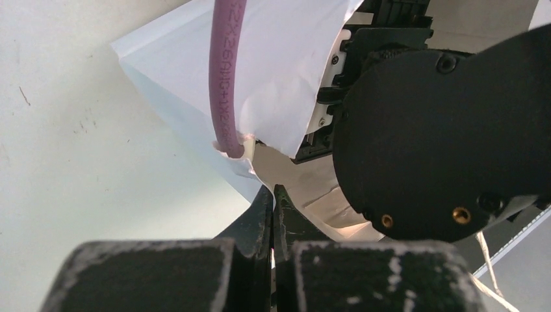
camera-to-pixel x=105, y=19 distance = 35 cm
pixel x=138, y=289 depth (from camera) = 3 cm
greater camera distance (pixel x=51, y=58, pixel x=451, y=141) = pixel x=51, y=58
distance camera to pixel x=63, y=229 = 30 cm
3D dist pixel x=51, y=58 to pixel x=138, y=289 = 42 cm
